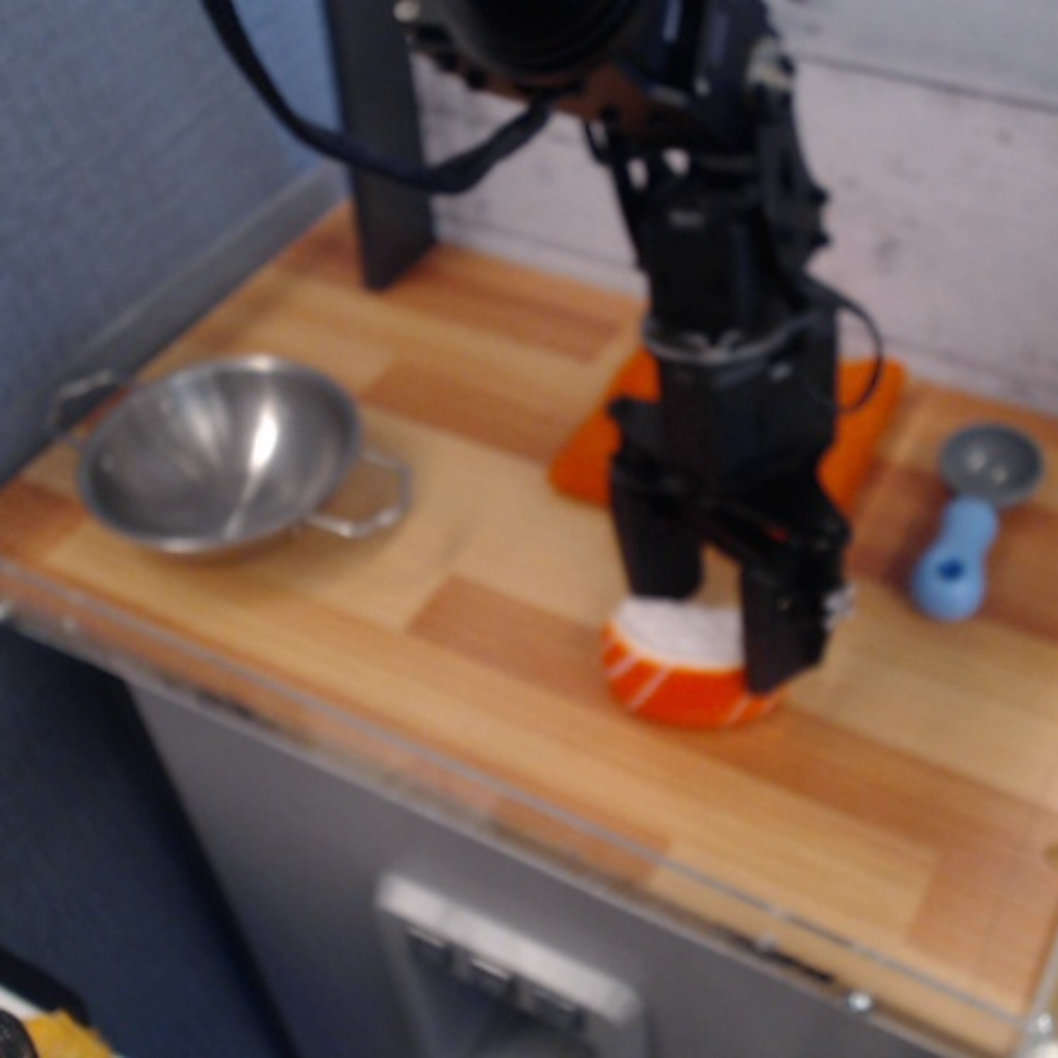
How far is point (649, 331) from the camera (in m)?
0.358
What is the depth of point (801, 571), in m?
0.368
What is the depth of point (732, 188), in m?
0.346
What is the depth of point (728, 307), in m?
0.344
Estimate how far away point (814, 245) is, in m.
0.360
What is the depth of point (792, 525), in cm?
35.8
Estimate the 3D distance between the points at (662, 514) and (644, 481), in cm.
1.4
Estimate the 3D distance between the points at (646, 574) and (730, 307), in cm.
11.3
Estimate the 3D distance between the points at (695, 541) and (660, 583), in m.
0.018
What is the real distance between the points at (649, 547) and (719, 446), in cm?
6.8
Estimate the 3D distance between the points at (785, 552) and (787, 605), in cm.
1.5
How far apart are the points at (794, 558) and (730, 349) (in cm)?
6.1
